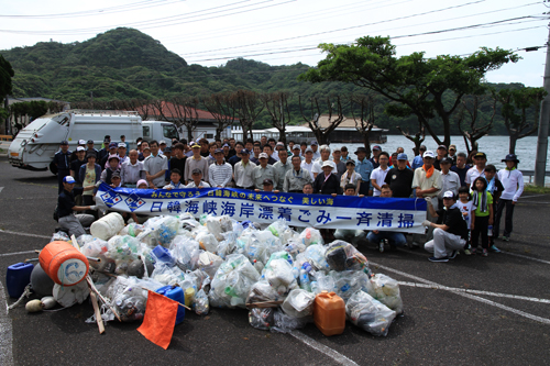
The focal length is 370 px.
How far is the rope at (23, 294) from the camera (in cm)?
470.1
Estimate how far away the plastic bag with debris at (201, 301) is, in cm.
450.4
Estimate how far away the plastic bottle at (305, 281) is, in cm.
454.1
